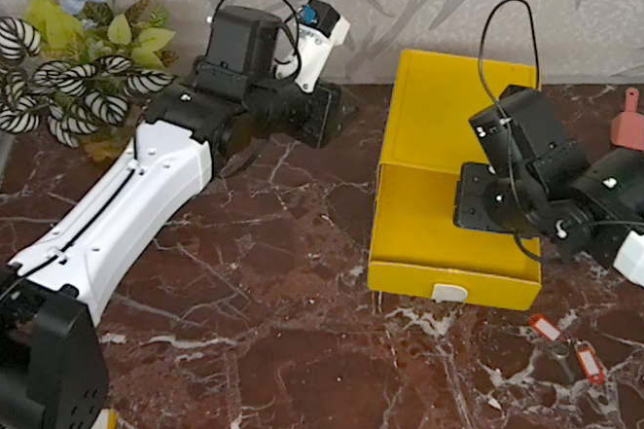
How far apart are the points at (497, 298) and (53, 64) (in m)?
0.621
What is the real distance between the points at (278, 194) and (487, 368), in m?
0.389
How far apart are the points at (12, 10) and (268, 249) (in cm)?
56.8
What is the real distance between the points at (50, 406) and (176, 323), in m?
0.482
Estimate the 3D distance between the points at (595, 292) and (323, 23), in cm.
55.2
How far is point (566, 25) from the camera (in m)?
1.199
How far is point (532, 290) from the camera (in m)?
0.765
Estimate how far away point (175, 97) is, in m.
0.632
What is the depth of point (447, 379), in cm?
90.0
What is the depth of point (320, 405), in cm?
88.5
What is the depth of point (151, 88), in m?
0.928
